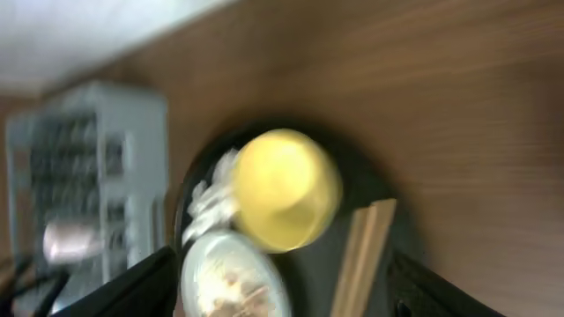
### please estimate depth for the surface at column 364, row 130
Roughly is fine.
29 centimetres

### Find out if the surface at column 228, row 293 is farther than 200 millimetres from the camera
yes

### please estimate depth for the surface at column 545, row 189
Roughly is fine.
21 centimetres

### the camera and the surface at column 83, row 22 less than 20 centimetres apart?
no

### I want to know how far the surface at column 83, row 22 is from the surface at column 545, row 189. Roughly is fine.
58 centimetres

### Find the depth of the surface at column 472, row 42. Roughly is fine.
24 centimetres

